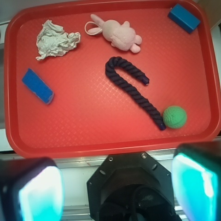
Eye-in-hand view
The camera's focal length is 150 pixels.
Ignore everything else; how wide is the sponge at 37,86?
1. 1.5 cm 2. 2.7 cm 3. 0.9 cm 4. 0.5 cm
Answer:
2
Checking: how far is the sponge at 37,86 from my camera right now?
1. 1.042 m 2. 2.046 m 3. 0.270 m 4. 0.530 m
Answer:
3
